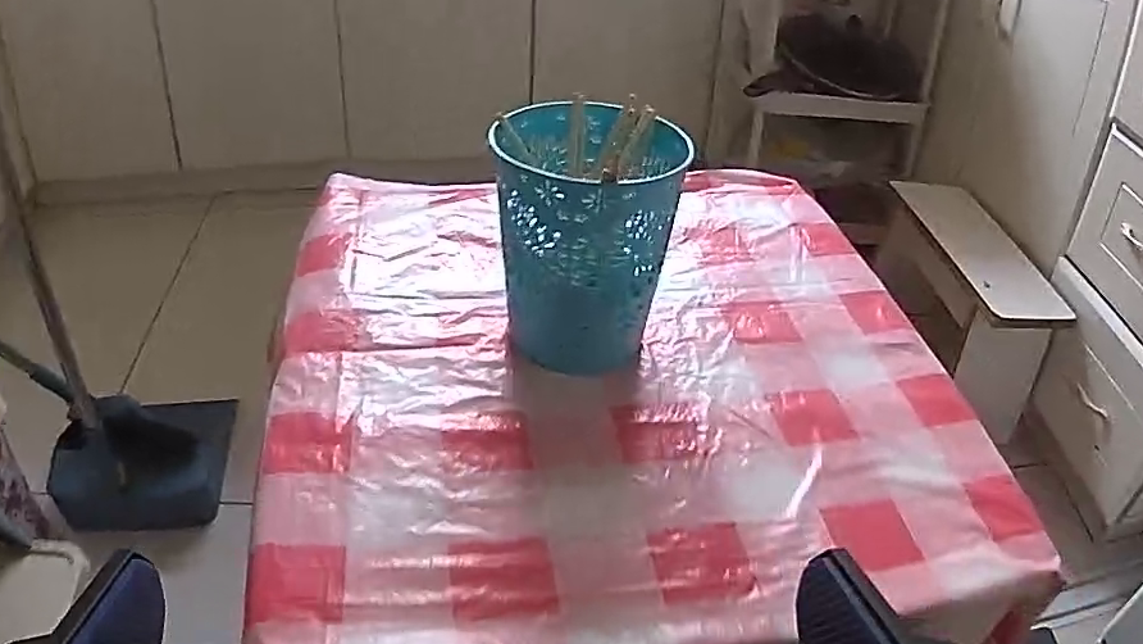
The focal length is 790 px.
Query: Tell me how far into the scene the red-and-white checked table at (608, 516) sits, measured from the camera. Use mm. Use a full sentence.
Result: The camera sees the red-and-white checked table at (608, 516) at a depth of 456 mm.
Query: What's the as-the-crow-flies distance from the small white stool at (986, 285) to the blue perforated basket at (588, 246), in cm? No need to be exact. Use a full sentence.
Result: The distance from the small white stool at (986, 285) to the blue perforated basket at (588, 246) is 79 cm.
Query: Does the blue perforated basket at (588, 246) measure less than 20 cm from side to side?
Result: yes
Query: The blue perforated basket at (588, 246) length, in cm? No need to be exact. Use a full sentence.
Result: The overall length of the blue perforated basket at (588, 246) works out to 20 cm.
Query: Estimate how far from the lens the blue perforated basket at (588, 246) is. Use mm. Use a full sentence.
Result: Along the camera's viewing axis, the blue perforated basket at (588, 246) is 488 mm out.
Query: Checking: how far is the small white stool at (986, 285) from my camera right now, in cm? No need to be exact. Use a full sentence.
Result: The estimated depth of the small white stool at (986, 285) from the camera is 94 cm.
